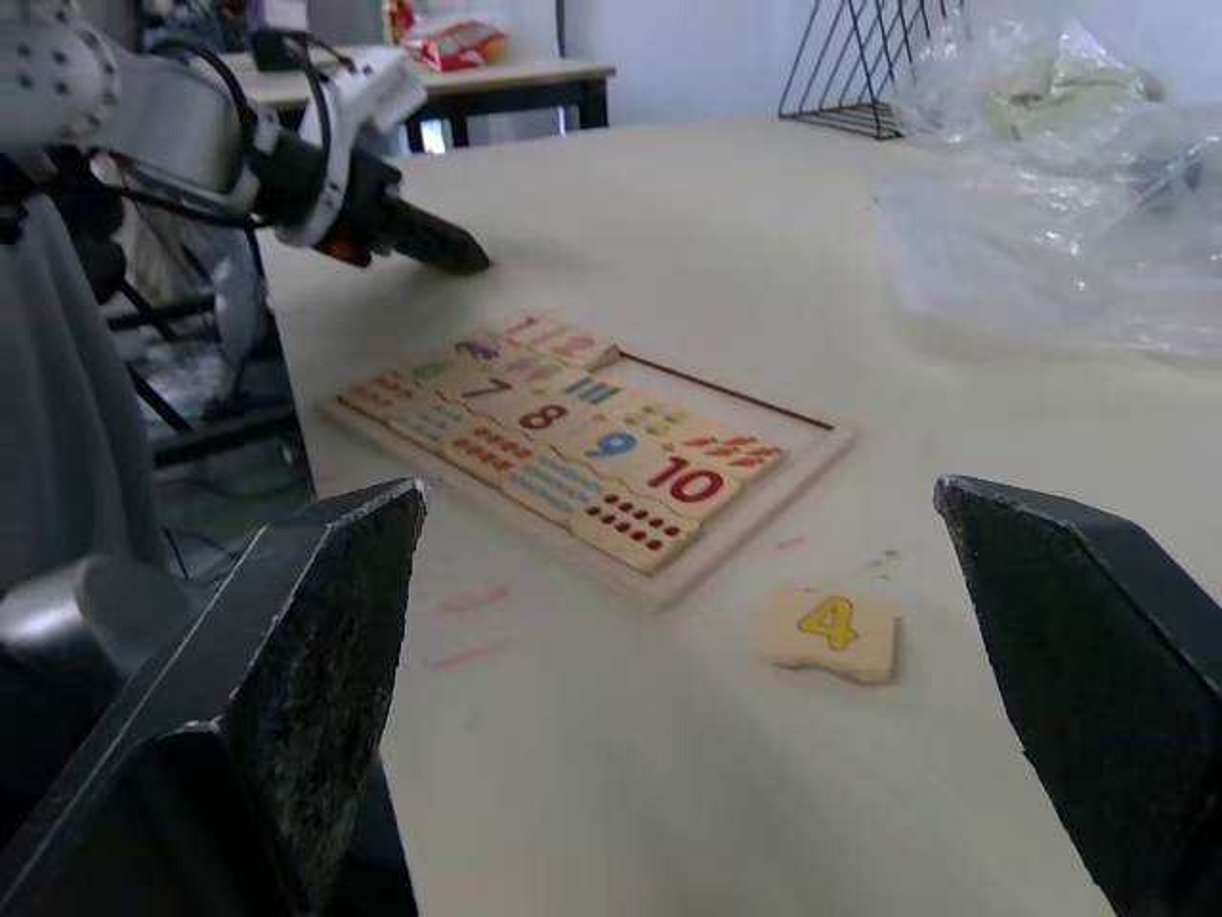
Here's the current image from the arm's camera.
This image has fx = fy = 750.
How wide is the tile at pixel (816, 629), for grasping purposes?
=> 3.5 centimetres.
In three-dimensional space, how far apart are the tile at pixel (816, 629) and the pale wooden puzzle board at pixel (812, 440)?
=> 10.4 centimetres.
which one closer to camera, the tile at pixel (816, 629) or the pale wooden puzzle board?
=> The tile.
